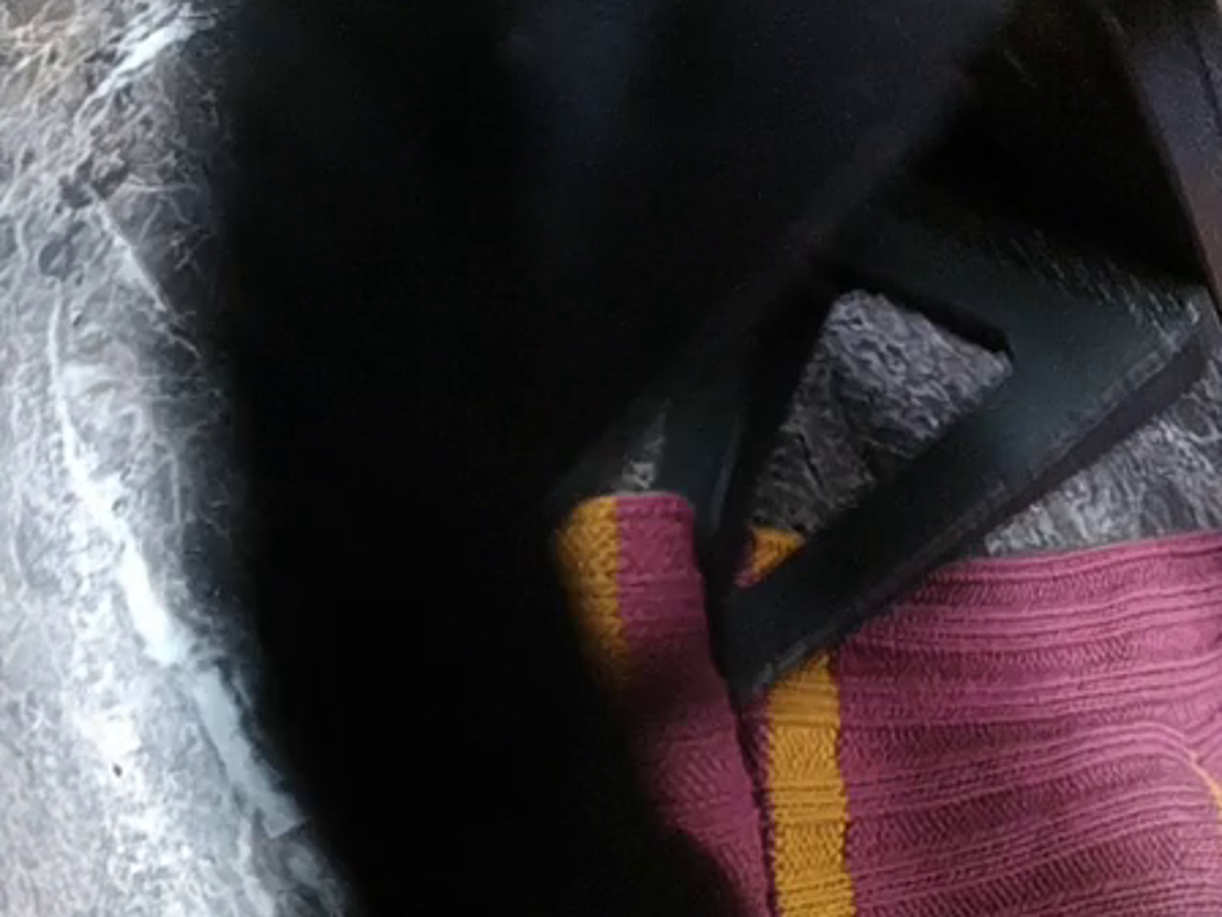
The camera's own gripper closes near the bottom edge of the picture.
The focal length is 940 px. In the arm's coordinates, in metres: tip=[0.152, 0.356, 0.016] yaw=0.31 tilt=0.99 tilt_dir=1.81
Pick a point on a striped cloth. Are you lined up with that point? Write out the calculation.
Striped cloth: pixel (1086, 792)
Going straight down, the gripper lands at: (569, 877)
Gap right in the picture ≈ 0.067 m
Gap up in the picture ≈ 0.005 m
Picture right, in the arm's axes = (cos(yaw), sin(yaw)) = (cos(0.31), sin(0.31)) = (0.952, 0.305)
Picture up, in the arm's axes = (-sin(yaw), cos(yaw)) = (-0.305, 0.952)
Move = gap right × picture right + gap up × picture up = 0.067 × (0.952, 0.305) + 0.005 × (-0.305, 0.952) = (0.062, 0.025) m
Goal = tip + move = (0.152, 0.356) + (0.062, 0.025) = (0.214, 0.381) m
Length of the move = √(0.062² + 0.025²) = 0.067 m
Lined up (within 0.02 m)? 0.067 ≥ 0.02, so no
